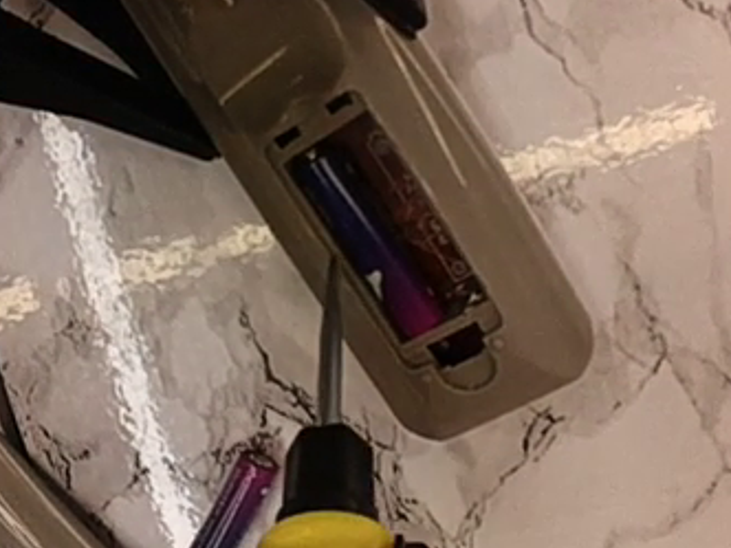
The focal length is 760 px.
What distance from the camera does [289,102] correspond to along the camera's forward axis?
144 mm

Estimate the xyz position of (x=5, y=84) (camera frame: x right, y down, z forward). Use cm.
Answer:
(-6.4, -3.3, 12.2)

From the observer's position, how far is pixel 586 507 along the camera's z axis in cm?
19.1

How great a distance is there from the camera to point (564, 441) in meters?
0.188

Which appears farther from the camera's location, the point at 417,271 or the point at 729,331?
the point at 729,331

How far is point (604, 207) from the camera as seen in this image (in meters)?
0.183

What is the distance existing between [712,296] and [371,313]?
94 mm

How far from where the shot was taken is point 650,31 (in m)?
0.179

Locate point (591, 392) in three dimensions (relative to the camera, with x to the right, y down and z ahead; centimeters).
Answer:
(5.8, 3.1, 18.7)

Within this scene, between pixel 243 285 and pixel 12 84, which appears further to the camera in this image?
pixel 243 285

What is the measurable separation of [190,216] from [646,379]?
122 mm

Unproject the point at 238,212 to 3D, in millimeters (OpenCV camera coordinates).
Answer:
(-30, -14, 177)

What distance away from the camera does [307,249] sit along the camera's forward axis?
15.8 centimetres

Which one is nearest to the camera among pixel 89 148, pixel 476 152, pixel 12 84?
pixel 12 84

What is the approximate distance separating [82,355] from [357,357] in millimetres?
69

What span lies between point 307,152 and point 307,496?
74mm

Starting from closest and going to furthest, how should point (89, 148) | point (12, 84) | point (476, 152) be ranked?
point (12, 84)
point (476, 152)
point (89, 148)

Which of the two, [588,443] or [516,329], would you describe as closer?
[516,329]

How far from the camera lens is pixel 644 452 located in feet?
0.624

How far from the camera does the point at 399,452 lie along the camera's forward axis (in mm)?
186

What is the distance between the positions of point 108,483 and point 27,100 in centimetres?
10.2

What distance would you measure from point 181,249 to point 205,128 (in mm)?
35

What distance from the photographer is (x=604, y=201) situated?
182 mm
